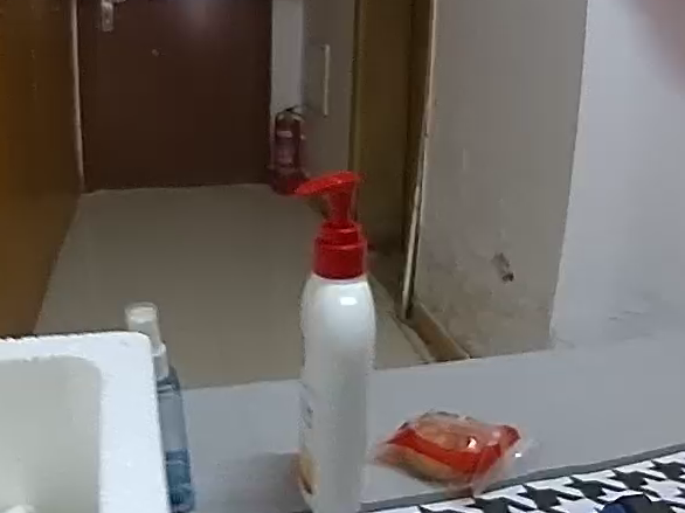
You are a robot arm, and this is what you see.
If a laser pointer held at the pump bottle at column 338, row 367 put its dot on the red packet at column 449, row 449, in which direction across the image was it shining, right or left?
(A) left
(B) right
(B)
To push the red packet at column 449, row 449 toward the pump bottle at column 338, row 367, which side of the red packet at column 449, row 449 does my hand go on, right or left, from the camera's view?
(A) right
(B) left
(A)
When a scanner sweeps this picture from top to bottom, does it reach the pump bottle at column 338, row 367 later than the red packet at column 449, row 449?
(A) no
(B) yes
(A)
